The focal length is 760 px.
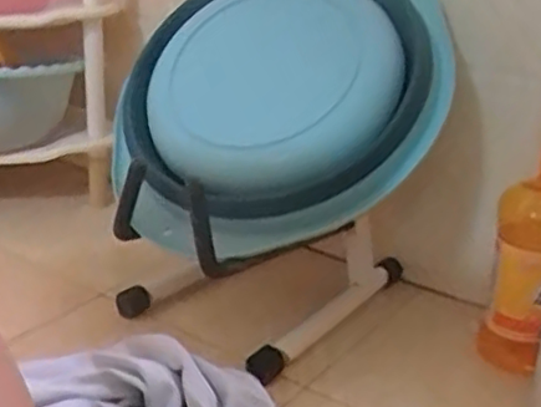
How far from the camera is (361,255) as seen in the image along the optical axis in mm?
937

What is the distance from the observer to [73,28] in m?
1.078

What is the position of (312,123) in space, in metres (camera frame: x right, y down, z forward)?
(0.047, -0.089, 0.852)

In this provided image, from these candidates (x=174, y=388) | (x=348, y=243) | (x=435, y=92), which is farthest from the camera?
(x=348, y=243)

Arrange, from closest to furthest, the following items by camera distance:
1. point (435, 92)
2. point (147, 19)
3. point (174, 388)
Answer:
point (174, 388)
point (435, 92)
point (147, 19)

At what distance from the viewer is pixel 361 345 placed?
0.857 metres

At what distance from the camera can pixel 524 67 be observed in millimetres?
794

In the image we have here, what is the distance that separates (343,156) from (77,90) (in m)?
0.521

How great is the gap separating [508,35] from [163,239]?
0.421 metres

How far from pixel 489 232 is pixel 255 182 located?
0.894ft

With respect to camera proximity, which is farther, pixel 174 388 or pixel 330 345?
pixel 330 345

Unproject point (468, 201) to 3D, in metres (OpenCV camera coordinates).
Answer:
(0.233, -0.003, 0.914)

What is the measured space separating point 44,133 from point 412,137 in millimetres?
644

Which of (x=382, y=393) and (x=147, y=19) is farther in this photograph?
(x=147, y=19)

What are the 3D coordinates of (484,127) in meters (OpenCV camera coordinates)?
(0.242, -0.086, 0.875)

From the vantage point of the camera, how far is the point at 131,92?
2.742 feet

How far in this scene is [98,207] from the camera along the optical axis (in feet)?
3.784

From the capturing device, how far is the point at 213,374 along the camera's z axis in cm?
69.9

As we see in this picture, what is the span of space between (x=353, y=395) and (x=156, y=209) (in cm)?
27.6

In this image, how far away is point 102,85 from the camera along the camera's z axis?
44.15 inches

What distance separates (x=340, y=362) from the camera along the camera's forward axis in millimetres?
819

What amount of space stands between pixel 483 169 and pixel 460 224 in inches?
3.13

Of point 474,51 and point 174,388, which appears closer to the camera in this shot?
point 174,388
